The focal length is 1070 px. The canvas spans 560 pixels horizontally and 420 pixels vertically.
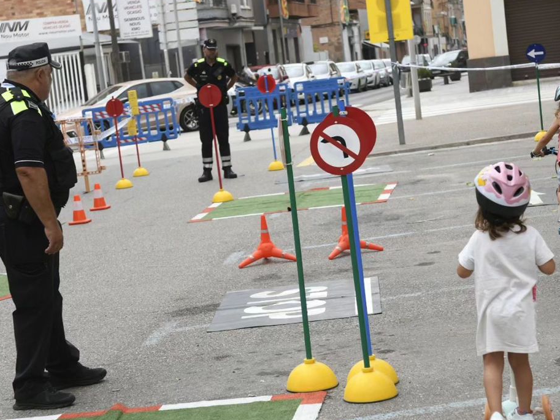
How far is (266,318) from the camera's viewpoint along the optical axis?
779cm

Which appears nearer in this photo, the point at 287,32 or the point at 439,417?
the point at 439,417

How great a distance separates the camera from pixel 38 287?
240 inches

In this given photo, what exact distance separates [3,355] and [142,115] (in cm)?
2245

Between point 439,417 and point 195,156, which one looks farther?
point 195,156

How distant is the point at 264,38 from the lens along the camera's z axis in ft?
220

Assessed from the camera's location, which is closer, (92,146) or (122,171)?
(122,171)

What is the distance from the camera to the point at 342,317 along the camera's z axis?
24.9 feet

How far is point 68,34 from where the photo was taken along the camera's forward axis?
139 feet

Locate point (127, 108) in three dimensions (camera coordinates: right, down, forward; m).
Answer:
(-4.19, -2.81, 29.44)

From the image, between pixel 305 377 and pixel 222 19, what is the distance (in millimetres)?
51928

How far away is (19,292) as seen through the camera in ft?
20.0

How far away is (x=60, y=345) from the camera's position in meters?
6.44

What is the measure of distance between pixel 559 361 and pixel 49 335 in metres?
2.90

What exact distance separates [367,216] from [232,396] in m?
6.51

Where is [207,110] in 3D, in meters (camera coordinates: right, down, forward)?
(-1.14, -1.57, 16.76)

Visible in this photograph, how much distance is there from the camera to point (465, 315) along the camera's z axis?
23.9 feet

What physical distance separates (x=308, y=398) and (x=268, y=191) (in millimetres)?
9845

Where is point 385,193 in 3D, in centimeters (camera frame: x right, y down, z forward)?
(138, -22, 1396)

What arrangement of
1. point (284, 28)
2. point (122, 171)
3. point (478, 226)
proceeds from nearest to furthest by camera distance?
point (478, 226)
point (122, 171)
point (284, 28)

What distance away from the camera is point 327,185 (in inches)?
606

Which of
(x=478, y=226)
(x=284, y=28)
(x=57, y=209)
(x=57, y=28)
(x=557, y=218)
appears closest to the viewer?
(x=478, y=226)

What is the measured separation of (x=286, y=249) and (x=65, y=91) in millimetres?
27965
